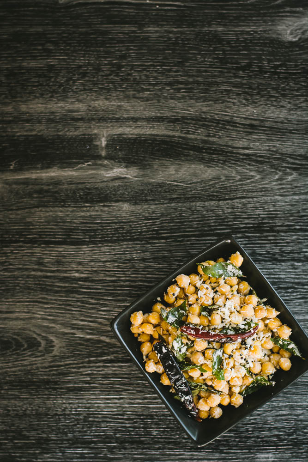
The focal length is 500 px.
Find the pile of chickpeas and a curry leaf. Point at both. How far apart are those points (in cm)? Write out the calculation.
Pile of chickpeas: pixel (205, 347), depth ≈ 45.4 cm
Curry leaf: pixel (221, 270), depth ≈ 47.5 cm
Gap across the image ≈ 7.1 cm
Depth gap = 47.5 - 45.4 = 2.1 cm
Distance = √(gap across the image² + depth gap²) = √(7.1² + 2.1²) = 7.4 cm
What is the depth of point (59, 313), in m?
0.546
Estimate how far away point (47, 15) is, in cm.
57.2
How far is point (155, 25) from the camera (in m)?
0.569
